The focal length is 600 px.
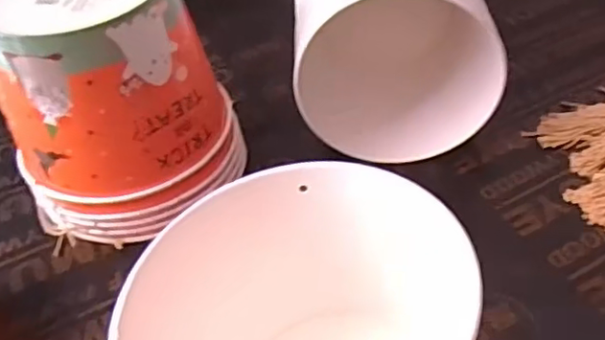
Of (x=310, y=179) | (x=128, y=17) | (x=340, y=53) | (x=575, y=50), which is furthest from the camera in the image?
(x=575, y=50)

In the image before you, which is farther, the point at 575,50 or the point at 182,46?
the point at 575,50

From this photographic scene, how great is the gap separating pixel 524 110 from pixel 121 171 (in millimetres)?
353

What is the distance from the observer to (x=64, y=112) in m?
0.423

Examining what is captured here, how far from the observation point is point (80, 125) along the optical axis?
1.399 feet

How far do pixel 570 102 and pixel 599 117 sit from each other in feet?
0.140

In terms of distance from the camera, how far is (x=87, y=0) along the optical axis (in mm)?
430

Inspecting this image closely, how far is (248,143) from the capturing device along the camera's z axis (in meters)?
0.565

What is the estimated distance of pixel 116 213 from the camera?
48.6 cm

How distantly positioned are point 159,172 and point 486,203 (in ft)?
0.830

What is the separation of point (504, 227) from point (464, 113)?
0.099 metres

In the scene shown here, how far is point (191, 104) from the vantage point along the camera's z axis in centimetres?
45.8

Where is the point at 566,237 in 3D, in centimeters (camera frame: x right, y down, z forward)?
(20.2, 5.2, 43.8)

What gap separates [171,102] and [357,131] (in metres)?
0.143

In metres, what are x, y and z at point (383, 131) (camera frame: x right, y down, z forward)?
(0.067, -0.032, 0.490)

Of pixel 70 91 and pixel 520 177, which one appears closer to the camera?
pixel 70 91

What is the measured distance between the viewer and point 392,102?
47.6cm

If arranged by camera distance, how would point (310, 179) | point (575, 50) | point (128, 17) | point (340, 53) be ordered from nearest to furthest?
1. point (310, 179)
2. point (128, 17)
3. point (340, 53)
4. point (575, 50)

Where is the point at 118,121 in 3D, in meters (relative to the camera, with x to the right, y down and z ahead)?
(-0.121, -0.034, 0.430)

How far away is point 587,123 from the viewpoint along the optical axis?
0.507 meters

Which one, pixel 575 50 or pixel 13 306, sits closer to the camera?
pixel 13 306

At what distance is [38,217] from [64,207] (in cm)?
4.7

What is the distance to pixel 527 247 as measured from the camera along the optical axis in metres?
0.435
